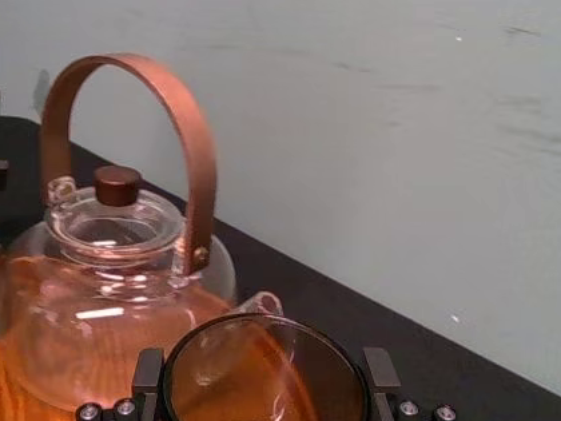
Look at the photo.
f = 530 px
**What distance is the point at <301, 118> from the camera at? In cm, please.**
46.7 centimetres

**What distance is the point at <213, 313> from the camera at? In cm, please.**
28.7 centimetres

**What distance is the point at <313, 163> from the camera at? In cm, please.**
46.8 centimetres

**What distance is the point at <394, 405> from the camera at? In cm, please.**
16.2 centimetres

